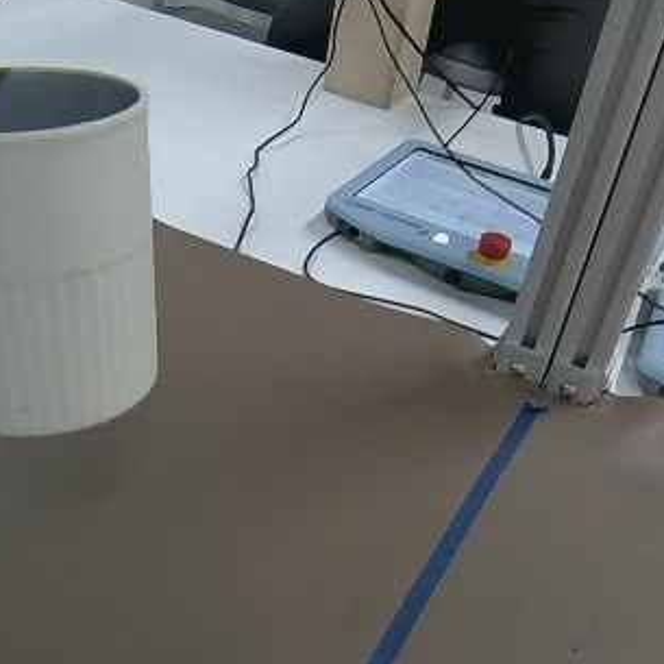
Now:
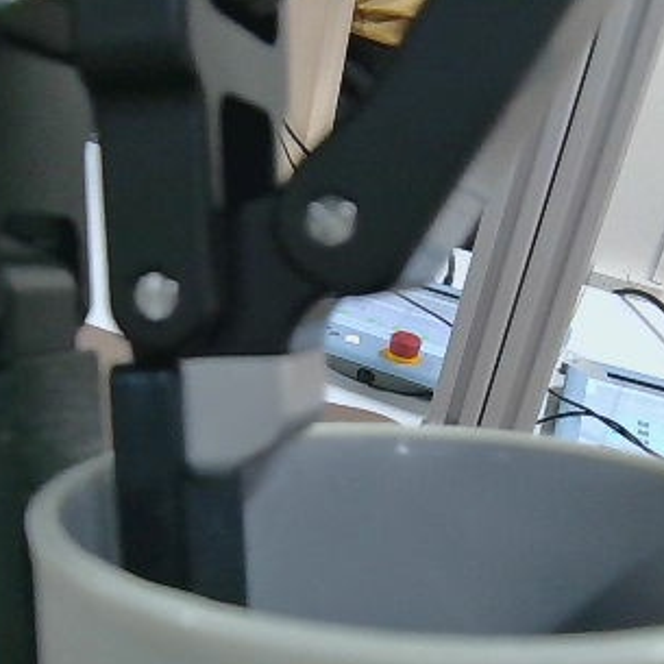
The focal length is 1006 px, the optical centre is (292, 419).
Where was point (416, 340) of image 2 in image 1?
[506, 241]
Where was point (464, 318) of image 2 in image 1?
[547, 237]
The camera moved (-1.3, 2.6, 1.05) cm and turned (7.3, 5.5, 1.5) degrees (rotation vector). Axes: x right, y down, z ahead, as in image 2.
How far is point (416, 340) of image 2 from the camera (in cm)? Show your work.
Match in image 1: (506, 241)
Lens distortion: small
Without the rotation = (506, 241) rotated by (-7.3, -5.5, -1.5) degrees = (401, 369)
Shift in y = 369 - 340 = 29 px
Pixels from centre = 369 - 419 = -50 px
Depth = (focal length × move down - pixels from centre × move ahead) / shift = (1006 × 2.6 - (-50) × 1.05) / 29 = (2615.6 - (-52.5)) / 29 = 2668.1 / 29 = 92.0 cm
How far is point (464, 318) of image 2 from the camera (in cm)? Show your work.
Match in image 1: (547, 237)
Lens distortion: small
Without the rotation = (547, 237) rotated by (-7.3, -5.5, -1.5) degrees = (440, 364)
Shift in y = 364 - 318 = 46 px
Pixels from centre = 364 - 419 = -55 px
Depth = (focal length × move down - pixels from centre × move ahead) / shift = (1006 × 2.6 - (-55) × 1.05) / 46 = (2615.6 - (-57.75)) / 46 = 2673.35 / 46 = 58.1 cm
